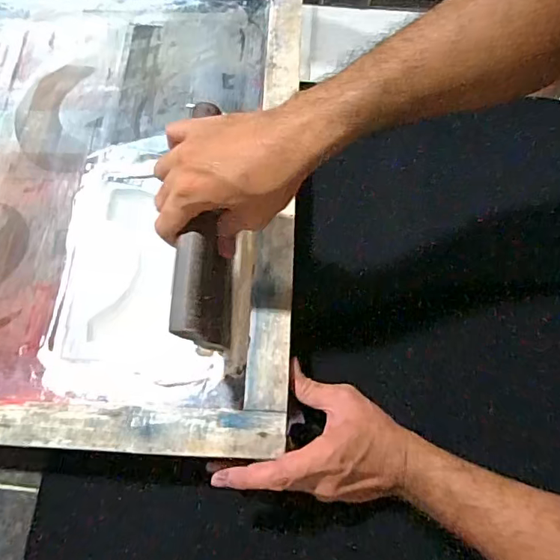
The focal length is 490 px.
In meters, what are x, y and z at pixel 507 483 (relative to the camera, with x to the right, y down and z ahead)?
(0.160, 0.141, 0.369)

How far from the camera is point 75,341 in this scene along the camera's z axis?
467mm

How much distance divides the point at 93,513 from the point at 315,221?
38.2 centimetres

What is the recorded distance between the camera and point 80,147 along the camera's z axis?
52.9 cm

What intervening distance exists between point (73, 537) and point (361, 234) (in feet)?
1.416

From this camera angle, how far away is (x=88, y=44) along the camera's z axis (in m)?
0.573

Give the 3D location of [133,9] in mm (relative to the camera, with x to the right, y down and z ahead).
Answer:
(-186, -345, 588)

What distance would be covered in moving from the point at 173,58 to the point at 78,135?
0.146m

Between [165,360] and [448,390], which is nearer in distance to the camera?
[165,360]

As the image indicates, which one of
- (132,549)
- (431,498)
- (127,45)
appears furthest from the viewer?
(127,45)

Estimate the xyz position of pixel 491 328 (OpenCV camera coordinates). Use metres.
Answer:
(0.242, 0.051, 0.583)

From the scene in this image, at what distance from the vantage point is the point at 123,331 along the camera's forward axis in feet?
1.545

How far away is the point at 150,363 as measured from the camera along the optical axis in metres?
0.456

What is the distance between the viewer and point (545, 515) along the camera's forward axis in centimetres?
33.5

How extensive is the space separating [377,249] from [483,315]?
0.142m

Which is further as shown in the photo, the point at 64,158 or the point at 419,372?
the point at 419,372

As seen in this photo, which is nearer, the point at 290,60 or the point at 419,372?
the point at 290,60

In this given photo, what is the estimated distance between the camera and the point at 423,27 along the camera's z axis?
0.310 metres

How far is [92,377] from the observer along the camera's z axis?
0.455 meters

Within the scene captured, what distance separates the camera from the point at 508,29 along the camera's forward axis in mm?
296

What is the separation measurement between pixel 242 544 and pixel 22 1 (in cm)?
67.1

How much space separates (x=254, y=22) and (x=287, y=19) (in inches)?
2.42

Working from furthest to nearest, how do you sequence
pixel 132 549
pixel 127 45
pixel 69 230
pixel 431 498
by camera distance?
pixel 127 45
pixel 69 230
pixel 132 549
pixel 431 498
